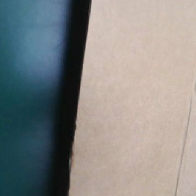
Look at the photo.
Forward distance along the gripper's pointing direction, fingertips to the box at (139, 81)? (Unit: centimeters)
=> 9.6 cm.
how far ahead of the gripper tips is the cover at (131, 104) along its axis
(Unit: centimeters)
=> 9.0 cm.
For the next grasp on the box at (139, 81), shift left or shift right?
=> Right.
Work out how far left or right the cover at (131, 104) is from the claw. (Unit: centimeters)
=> 2.8 cm right.
